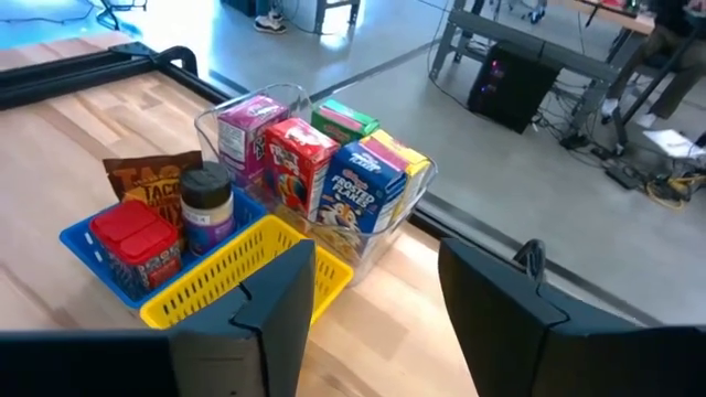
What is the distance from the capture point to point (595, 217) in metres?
2.083

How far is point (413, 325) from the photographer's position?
38.4 centimetres

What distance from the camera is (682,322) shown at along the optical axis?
1.620 meters

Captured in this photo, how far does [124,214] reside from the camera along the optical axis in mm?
313

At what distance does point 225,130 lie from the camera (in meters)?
0.379

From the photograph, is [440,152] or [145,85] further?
[440,152]

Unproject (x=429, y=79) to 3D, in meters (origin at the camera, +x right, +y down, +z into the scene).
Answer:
(0.659, -0.985, 3.040)

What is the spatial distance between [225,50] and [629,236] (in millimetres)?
2955

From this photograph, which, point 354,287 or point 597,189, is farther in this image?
point 597,189

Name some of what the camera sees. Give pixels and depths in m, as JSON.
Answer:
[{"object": "red can", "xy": [131, 238], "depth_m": 0.296}, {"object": "dark jar", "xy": [206, 204], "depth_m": 0.320}]

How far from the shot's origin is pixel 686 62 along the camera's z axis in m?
2.608

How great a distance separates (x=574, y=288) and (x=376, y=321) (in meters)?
1.639

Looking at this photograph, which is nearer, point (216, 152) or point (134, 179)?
point (134, 179)

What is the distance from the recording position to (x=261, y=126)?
1.260 ft

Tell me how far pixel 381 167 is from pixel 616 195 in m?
2.551

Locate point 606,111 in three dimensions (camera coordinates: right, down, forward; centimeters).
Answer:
(212.5, -70.5, 297.9)

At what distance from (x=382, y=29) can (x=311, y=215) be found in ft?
12.182

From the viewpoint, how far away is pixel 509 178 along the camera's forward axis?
2.215 m
